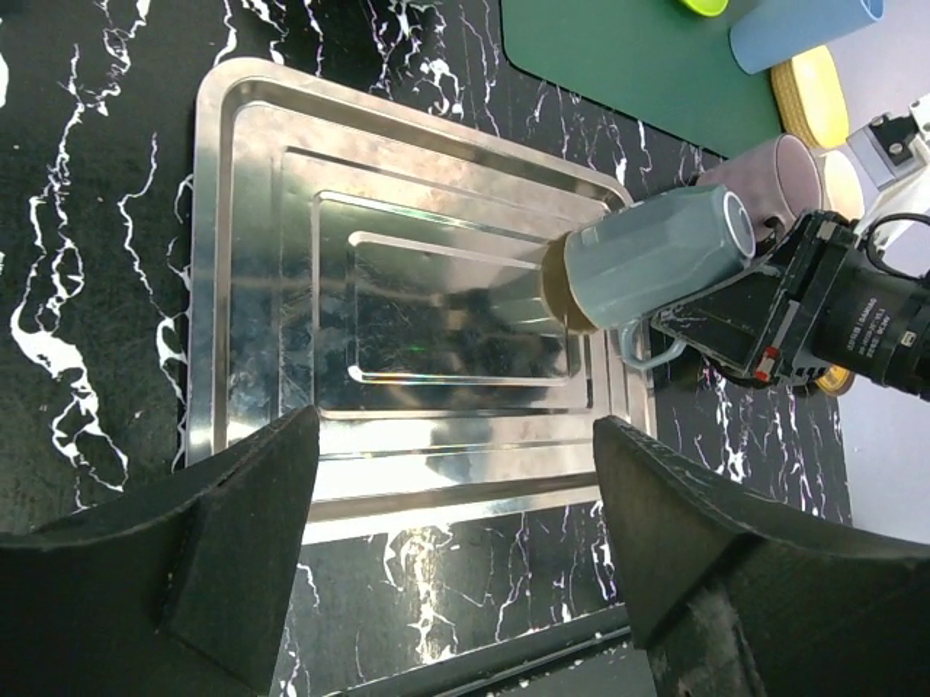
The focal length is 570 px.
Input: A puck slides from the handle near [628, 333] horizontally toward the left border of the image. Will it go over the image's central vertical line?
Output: yes
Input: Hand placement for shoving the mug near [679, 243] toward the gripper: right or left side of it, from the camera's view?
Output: right
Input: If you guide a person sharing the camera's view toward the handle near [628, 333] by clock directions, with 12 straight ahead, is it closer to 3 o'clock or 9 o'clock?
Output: 3 o'clock
